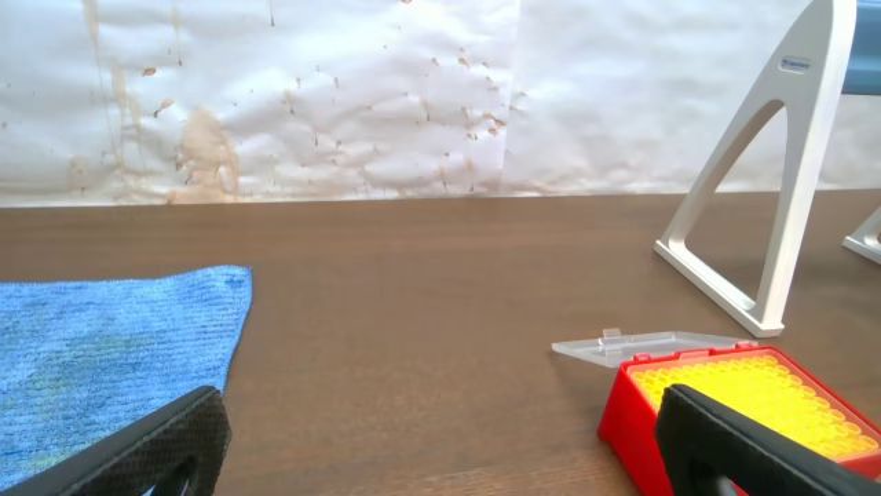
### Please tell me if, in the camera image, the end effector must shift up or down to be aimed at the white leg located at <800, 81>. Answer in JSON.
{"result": "up"}

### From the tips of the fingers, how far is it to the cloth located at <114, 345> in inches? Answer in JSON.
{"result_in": 13.5}

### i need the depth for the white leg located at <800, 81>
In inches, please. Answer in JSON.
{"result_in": 14.1}

